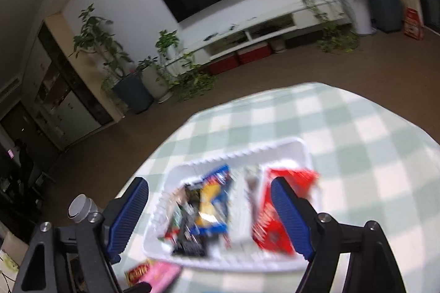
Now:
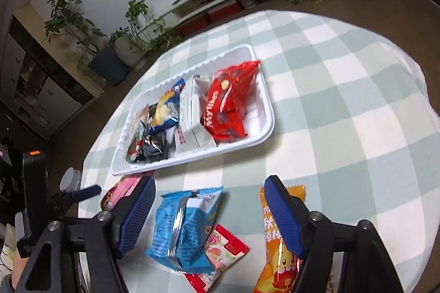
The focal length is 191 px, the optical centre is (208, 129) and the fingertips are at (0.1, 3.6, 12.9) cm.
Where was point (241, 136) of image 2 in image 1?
[289, 255]
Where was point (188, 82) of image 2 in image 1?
[237, 179]
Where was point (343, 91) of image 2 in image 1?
[387, 211]
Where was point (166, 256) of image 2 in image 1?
out of view
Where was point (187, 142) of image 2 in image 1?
[232, 248]
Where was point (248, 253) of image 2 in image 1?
out of view
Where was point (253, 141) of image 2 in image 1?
[299, 264]
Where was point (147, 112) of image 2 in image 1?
[185, 193]
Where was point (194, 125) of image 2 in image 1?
[244, 238]
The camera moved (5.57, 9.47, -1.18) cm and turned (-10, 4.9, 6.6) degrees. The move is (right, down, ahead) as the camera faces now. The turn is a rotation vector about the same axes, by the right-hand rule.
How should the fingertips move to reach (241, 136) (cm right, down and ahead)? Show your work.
Same point in image 1: (289, 255)
Lens distortion: too large to triangulate
Depth ≈ 21.4 cm
Right of the camera = (x - centre x) * depth / focal length = (241 - 208) * 21.4 / 191 = 3.7 cm
Down from the camera = (y - centre y) * depth / focal length = (136 - 129) * 21.4 / 191 = 0.8 cm
From the fingertips = (right, down, depth) - fingertips = (3.7, 0.8, 21.4) - (0.1, 3.6, 12.9) = (3.6, -2.8, 8.5) cm
Between the fingers? no
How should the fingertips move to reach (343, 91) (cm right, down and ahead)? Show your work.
Same point in image 1: (387, 211)
Lens distortion: too large to triangulate
Depth ≈ 18.6 cm
Right of the camera ≈ 16.5 cm
Down from the camera ≈ -4.5 cm
From the fingertips = (right, down, depth) - fingertips = (16.5, -4.5, 18.6) - (0.1, 3.6, 12.9) = (16.4, -8.1, 5.7) cm
Between the fingers? no
